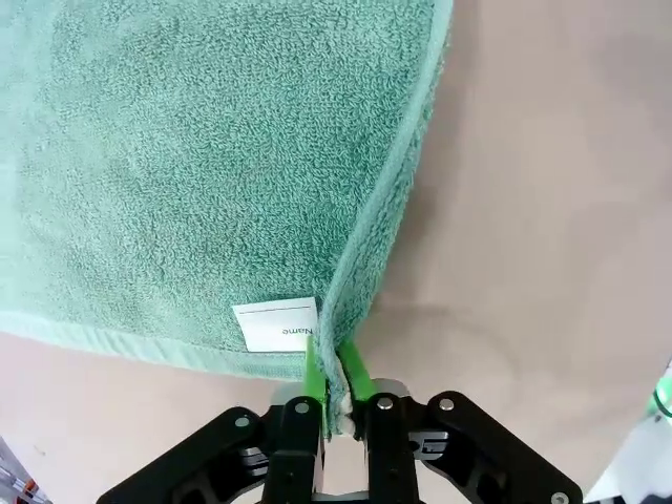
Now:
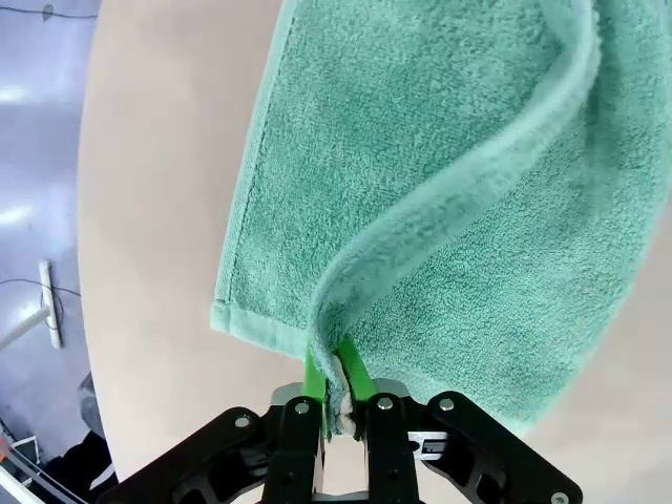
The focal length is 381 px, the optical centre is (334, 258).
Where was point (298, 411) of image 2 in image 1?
on the gripper
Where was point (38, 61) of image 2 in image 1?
out of view
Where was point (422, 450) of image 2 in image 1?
on the gripper
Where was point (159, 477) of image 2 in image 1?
on the gripper
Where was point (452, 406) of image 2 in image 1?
on the gripper
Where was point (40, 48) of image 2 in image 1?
out of view
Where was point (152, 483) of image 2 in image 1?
on the gripper
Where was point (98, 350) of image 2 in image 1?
out of view
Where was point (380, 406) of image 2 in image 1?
on the gripper
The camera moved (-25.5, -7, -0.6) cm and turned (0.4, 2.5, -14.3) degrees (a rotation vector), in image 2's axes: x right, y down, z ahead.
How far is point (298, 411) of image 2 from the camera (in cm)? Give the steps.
In image 1: it moves with the camera, so can't triangulate
Estimated depth ≈ 10.2 cm
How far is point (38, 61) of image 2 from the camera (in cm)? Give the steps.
In image 1: out of view, so can't triangulate
Estimated depth ≈ 107.4 cm
